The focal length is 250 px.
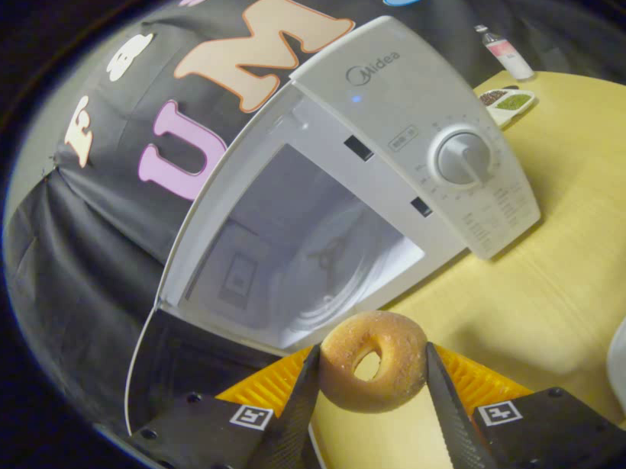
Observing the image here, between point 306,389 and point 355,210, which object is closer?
point 306,389

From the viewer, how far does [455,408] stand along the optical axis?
5.8 centimetres

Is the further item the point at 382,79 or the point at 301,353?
the point at 301,353

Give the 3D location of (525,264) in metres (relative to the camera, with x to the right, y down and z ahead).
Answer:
(0.194, 0.029, 0.161)

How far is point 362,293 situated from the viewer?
26.8 cm

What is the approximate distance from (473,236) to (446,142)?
0.321 feet

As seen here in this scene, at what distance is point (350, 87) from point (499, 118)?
1.131ft

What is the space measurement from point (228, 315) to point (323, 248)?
7.72 inches

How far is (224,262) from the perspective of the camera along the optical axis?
444 mm

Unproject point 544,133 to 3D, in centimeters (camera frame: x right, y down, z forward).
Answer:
(31.1, -17.8, 20.0)

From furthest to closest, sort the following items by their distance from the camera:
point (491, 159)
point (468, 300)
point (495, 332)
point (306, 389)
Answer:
1. point (468, 300)
2. point (495, 332)
3. point (491, 159)
4. point (306, 389)

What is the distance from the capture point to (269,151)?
0.17 metres

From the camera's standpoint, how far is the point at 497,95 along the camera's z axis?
0.31 meters

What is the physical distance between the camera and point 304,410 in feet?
0.28

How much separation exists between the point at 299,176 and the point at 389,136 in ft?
0.99

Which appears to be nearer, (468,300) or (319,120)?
(319,120)

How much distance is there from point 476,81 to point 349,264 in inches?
24.97

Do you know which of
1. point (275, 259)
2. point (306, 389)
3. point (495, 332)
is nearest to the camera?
point (306, 389)

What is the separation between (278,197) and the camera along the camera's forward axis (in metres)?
0.44

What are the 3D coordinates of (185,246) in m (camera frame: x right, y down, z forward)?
(-0.130, 0.011, 0.222)

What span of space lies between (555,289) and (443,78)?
205 mm

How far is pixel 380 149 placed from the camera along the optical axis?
5.32 inches

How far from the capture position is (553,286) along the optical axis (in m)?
0.12
